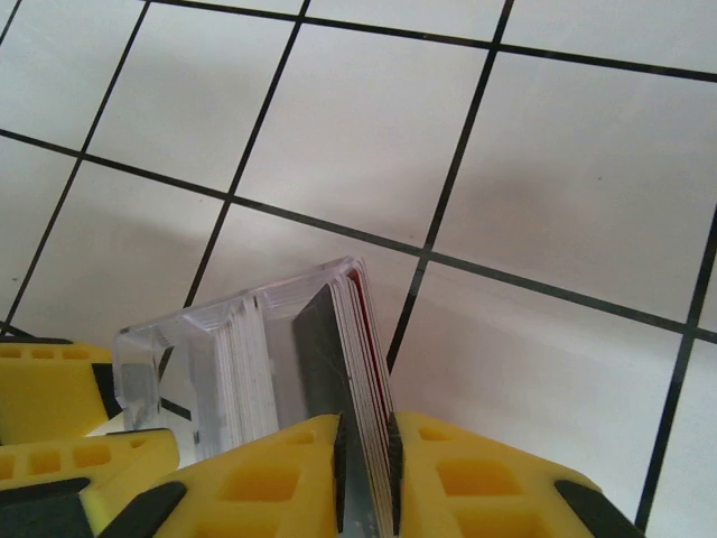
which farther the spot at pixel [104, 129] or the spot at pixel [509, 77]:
spot at pixel [104, 129]
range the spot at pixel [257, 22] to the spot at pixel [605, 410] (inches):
9.6
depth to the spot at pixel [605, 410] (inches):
6.3
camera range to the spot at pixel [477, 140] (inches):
7.5
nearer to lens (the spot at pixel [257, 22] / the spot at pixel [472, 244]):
spot at pixel [472, 244]
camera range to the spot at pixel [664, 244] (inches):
6.5
